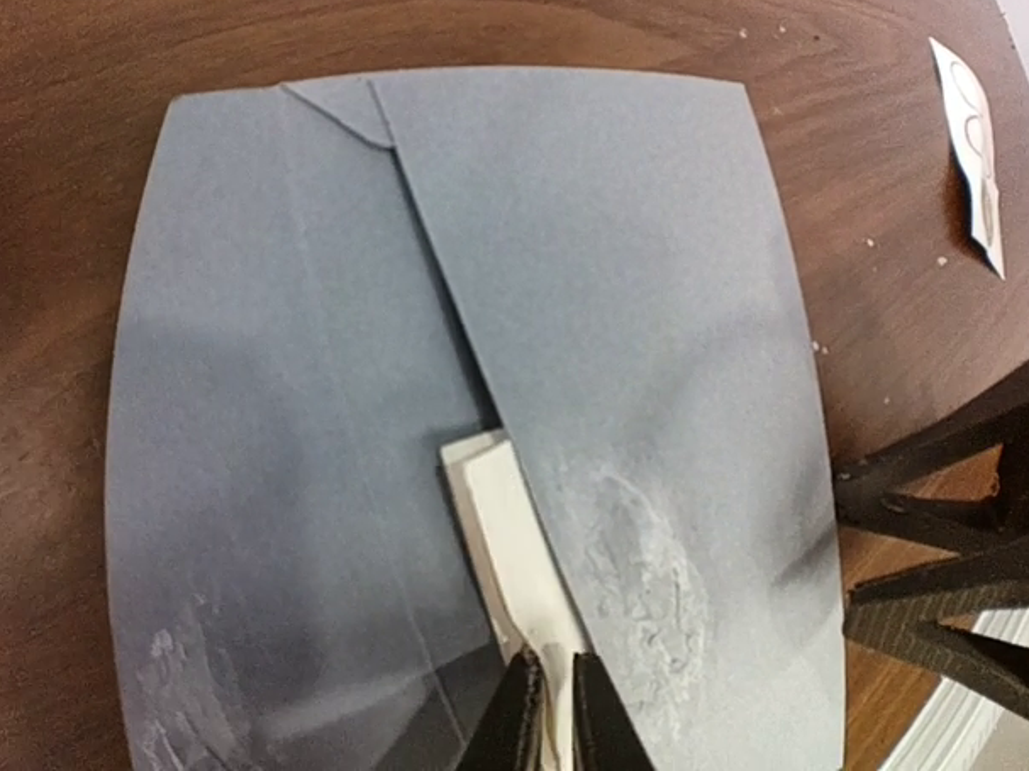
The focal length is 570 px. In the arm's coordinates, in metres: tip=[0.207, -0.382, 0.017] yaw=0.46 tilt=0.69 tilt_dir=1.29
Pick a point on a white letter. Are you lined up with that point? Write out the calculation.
White letter: pixel (512, 543)
Where the gripper would land if lowered straight down: (546, 668)
Error right in the image ≈ -0.006 m
Error up in the image ≈ 0.025 m
Image right, in the arm's axes = (cos(yaw), sin(yaw)) = (cos(0.46), sin(0.46)) = (0.896, 0.444)
Image up, in the arm's axes = (-sin(yaw), cos(yaw)) = (-0.444, 0.896)
Move = error right * image right + error up * image up = -0.006 * (0.896, 0.444) + 0.025 * (-0.444, 0.896) = (-0.016, 0.020) m
Goal = tip + move = (0.207, -0.382) + (-0.016, 0.020) = (0.191, -0.362) m
Length of the move = sqrt((-0.016)^2 + 0.020^2) = 0.026 m
Lined up (within 0.02 m)? 0.026 >= 0.02, so no
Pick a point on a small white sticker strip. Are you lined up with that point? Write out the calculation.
Small white sticker strip: pixel (977, 151)
Where the gripper would land if lowered straight down: (546, 668)
Error right in the image ≈ 0.227 m
Error up in the image ≈ 0.171 m
Image right, in the arm's axes = (cos(yaw), sin(yaw)) = (cos(0.46), sin(0.46)) = (0.896, 0.444)
Image up, in the arm's axes = (-sin(yaw), cos(yaw)) = (-0.444, 0.896)
Move = error right * image right + error up * image up = 0.227 * (0.896, 0.444) + 0.171 * (-0.444, 0.896) = (0.127, 0.254) m
Goal = tip + move = (0.207, -0.382) + (0.127, 0.254) = (0.334, -0.128) m
Length of the move = sqrt(0.127^2 + 0.254^2) = 0.284 m
Lined up (within 0.02 m)? 0.284 >= 0.02, so no
